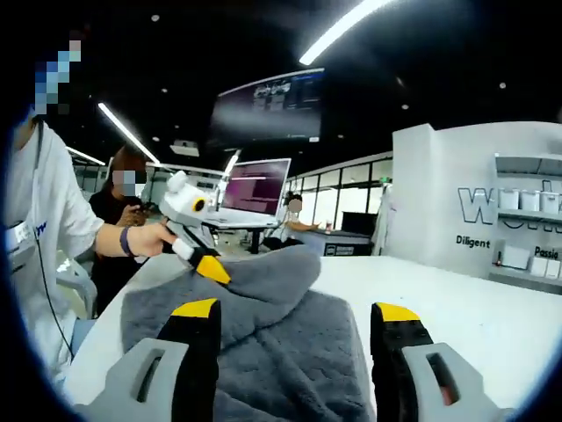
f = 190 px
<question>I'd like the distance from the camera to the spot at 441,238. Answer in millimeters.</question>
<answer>1915 millimeters.</answer>
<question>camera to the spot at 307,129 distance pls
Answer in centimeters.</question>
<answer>59.9 centimeters.</answer>
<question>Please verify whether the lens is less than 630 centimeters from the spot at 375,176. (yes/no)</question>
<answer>Yes.</answer>
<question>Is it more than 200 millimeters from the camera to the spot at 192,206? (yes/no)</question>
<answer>Yes.</answer>
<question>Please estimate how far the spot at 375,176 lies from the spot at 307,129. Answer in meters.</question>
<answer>3.668 meters.</answer>
